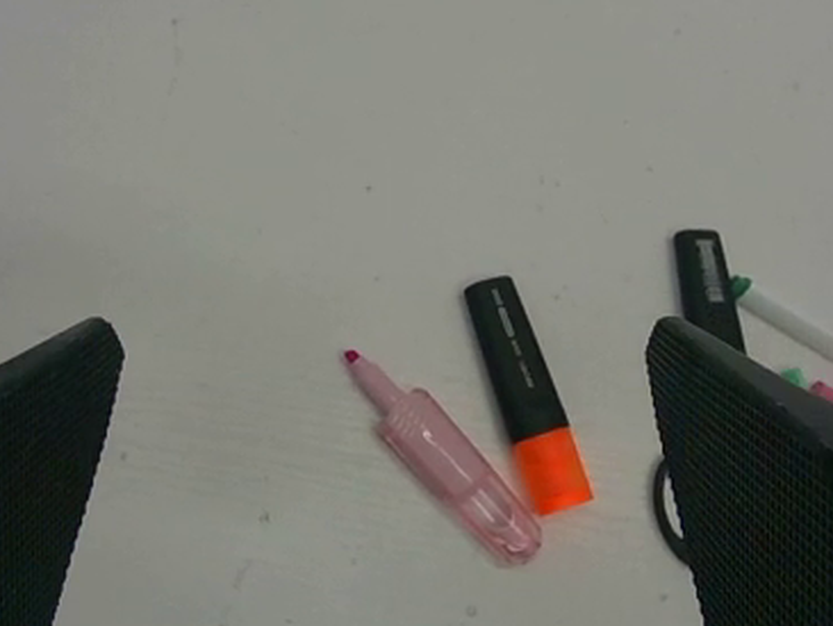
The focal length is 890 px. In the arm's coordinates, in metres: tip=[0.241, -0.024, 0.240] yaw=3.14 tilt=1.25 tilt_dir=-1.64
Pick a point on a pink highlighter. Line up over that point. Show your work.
Pink highlighter: pixel (444, 454)
Where the gripper would land: (280, 514)
Offset right in the picture ~ 0.066 m
Offset up in the picture ~ 0.024 m
Picture right, in the arm's axes = (cos(yaw), sin(yaw)) = (cos(3.14), sin(3.14)) = (-1.000, 0.002)
Picture up, in the arm's axes = (-sin(yaw), cos(yaw)) = (-0.002, -1.000)
Move = offset right * picture right + offset up * picture up = 0.066 * (-1.000, 0.002) + 0.024 * (-0.002, -1.000) = (-0.066, -0.024) m
Goal = tip + move = (0.241, -0.024) + (-0.066, -0.024) = (0.175, -0.048) m
Distance to move = sqrt((-0.066)**2 + (-0.024)**2) = 0.070 m
Lined up already (within 0.02 m)? 0.070 >= 0.02, so no
